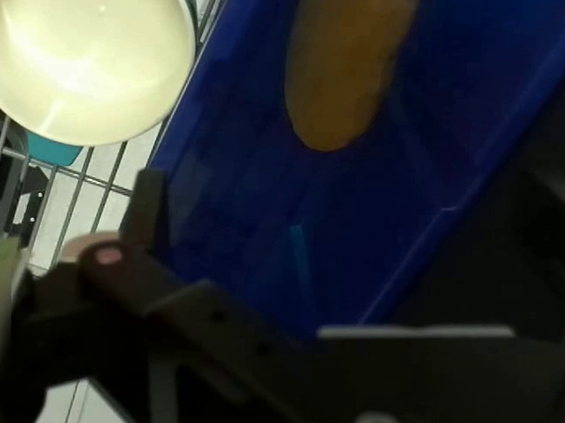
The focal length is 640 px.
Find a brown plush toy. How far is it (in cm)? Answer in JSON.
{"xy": [353, 29], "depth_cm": 32.7}
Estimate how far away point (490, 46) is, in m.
0.315
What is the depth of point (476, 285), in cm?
28.7
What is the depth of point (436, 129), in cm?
33.9
